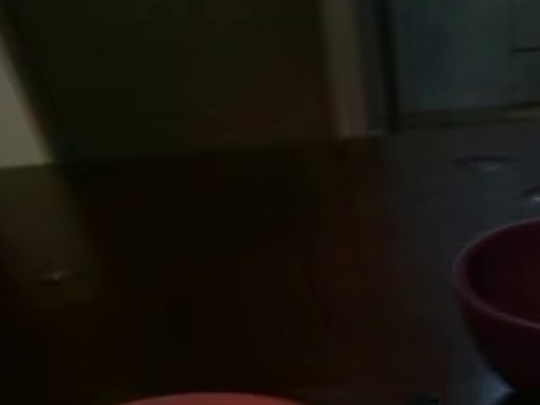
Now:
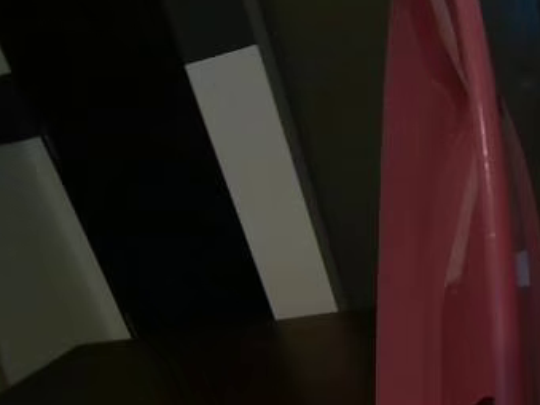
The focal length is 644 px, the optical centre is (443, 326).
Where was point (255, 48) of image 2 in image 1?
out of view
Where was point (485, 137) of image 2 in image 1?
moved
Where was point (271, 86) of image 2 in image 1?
out of view
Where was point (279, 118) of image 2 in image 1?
out of view
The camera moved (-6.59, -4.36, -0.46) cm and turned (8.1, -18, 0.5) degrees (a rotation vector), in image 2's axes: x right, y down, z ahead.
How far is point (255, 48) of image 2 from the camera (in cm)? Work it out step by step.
In image 1: out of view, so can't triangulate
Depth ≈ 101.5 cm
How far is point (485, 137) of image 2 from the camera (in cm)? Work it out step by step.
In image 1: it moved, so can't triangulate
Depth ≈ 7.0 cm
